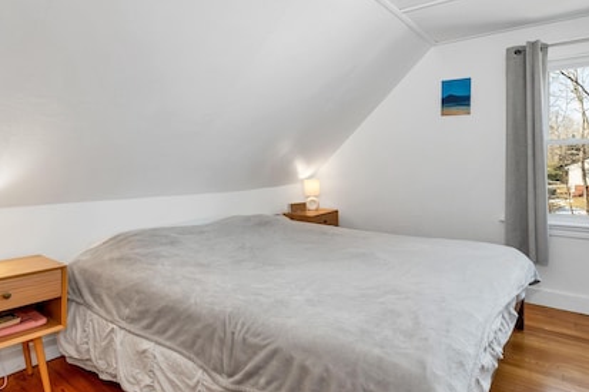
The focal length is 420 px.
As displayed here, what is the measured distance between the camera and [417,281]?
2.05 meters

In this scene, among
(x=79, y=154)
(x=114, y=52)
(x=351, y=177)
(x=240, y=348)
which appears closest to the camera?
(x=240, y=348)

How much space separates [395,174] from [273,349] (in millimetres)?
2957

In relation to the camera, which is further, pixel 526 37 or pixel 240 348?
pixel 526 37

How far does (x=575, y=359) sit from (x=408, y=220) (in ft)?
5.80

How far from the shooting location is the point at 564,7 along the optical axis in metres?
3.05

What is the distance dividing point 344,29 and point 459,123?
5.21 ft

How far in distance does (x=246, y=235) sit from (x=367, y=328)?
1.73 metres

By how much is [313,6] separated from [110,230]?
2016mm

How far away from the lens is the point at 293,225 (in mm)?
3500

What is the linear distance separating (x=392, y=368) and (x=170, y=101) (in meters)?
1.87

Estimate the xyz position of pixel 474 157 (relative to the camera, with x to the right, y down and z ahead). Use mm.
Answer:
(1583, -351, 3758)

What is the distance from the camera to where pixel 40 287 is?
2.15 meters

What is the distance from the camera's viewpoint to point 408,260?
8.09 feet

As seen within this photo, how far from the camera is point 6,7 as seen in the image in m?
1.49

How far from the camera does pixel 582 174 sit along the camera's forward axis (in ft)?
11.5

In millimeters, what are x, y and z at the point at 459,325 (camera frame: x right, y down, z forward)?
(593, 464, 1578)

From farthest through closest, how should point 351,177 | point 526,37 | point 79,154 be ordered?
point 351,177
point 526,37
point 79,154

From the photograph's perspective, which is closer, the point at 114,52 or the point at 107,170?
the point at 114,52

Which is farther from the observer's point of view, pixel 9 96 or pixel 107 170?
pixel 107 170

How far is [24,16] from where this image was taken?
155 centimetres

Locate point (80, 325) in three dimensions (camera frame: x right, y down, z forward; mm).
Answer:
(-1232, 740, 2390)

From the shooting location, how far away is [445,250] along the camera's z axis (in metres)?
2.69
